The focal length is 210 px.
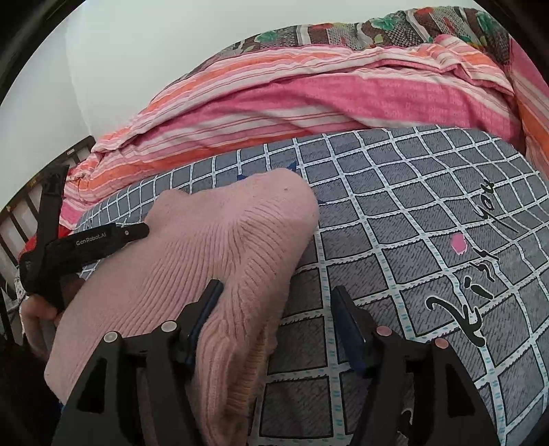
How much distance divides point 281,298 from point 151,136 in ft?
1.507

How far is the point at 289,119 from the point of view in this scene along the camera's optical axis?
11.67 inches

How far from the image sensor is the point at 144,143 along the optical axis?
38.3cm

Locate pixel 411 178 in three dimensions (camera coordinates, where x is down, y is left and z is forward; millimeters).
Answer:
(-59, -143, 189)

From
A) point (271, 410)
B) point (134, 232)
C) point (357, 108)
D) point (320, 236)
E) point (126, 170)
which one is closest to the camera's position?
point (271, 410)

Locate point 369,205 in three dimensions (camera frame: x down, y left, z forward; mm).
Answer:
(-27, -86, 186)

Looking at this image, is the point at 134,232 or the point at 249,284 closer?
the point at 249,284

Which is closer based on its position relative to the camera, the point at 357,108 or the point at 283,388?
the point at 283,388

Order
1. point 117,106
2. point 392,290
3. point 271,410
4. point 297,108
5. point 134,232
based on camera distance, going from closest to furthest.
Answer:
point 271,410 < point 392,290 < point 134,232 < point 297,108 < point 117,106

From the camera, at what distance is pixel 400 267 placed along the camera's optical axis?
12.2 centimetres

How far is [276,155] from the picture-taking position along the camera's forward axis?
274mm

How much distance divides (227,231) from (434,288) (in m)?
0.136

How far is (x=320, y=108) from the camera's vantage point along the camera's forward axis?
0.898ft

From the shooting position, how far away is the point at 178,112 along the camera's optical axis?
0.324m

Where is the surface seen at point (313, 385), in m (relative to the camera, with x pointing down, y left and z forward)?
(0.072, -0.017, 0.081)

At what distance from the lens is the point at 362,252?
0.471 ft

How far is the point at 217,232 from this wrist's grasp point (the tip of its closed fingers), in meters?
0.059

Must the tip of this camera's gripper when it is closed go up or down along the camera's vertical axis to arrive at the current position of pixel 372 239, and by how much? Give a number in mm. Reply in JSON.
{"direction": "up", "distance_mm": 33}

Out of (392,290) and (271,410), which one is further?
(392,290)

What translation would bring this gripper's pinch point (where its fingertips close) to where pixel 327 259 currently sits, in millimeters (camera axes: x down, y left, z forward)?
(-19, -34, 19)

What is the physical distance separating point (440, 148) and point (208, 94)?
1.214 feet

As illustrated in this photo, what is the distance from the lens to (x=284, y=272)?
4.37 inches

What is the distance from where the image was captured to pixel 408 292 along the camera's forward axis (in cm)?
10.5

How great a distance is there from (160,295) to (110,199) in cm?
40.6

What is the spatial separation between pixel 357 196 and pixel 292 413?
0.192 meters

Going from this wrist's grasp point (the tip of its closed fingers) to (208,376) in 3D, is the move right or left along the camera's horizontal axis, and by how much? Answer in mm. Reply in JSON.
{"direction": "left", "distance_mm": 28}

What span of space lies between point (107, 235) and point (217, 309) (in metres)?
0.153
